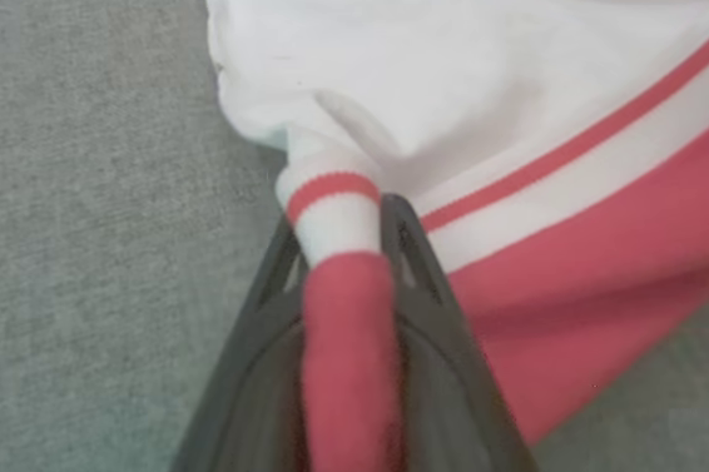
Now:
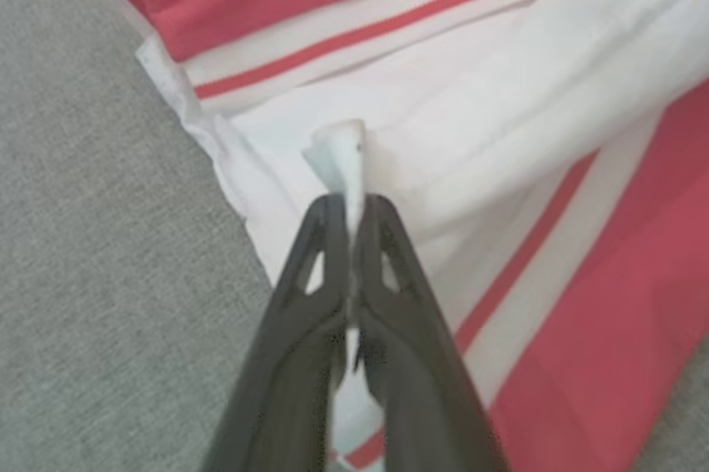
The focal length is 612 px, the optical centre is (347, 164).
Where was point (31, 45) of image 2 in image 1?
out of view
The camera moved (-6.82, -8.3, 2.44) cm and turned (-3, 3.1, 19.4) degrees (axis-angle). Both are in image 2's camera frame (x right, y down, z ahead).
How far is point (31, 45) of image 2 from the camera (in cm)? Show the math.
Match in image 1: out of view, so can't triangulate
Estimated depth ≈ 21.1 cm
